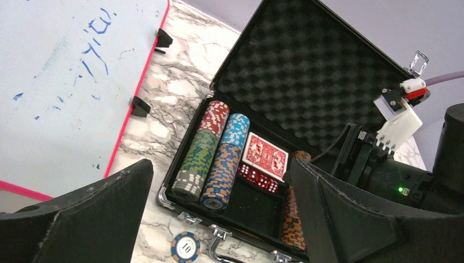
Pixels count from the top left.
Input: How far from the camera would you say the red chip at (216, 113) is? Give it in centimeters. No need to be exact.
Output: approx. 39 cm
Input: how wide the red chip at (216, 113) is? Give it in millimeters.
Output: approx. 37 mm
